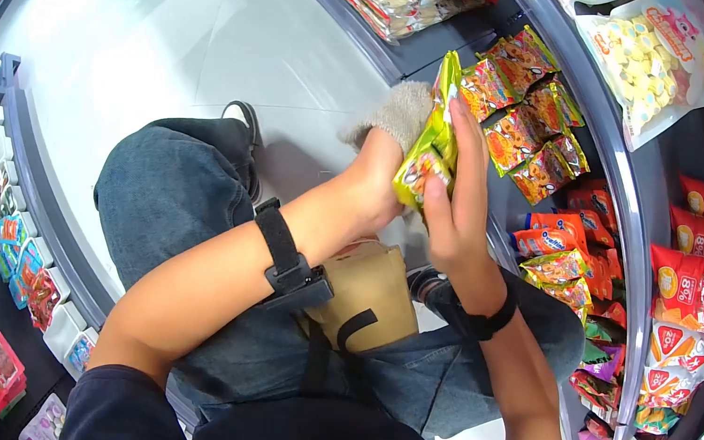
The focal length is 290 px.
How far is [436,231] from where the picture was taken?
9.31 inches

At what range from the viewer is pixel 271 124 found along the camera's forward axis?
2.420 feet

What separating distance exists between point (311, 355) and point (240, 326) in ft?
0.505

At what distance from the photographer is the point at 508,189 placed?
2.134 feet

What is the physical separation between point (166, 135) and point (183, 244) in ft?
0.351

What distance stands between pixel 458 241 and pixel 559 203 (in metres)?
0.651

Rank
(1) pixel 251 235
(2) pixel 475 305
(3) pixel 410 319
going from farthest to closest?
(3) pixel 410 319 → (2) pixel 475 305 → (1) pixel 251 235

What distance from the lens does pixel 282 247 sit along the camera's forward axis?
218mm

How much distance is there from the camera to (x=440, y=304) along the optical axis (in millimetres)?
340

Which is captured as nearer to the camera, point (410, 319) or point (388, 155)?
point (388, 155)

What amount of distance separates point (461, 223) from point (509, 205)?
52.6 centimetres

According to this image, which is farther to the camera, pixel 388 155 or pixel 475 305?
pixel 475 305

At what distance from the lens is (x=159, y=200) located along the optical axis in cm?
20.4

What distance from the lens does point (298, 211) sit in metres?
0.224

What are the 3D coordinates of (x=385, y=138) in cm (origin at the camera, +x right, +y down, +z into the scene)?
(2.6, -6.3, 21.7)

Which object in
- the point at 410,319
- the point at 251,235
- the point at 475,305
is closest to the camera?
the point at 251,235

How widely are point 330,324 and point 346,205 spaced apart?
34.0 cm

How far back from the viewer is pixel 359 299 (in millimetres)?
496

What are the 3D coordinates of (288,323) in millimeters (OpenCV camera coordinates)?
(-92, 148, 387)

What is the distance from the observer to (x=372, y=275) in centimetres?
49.3

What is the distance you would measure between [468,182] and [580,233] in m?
0.511

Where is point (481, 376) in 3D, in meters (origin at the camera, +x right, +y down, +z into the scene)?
(0.185, 0.222, 0.338)
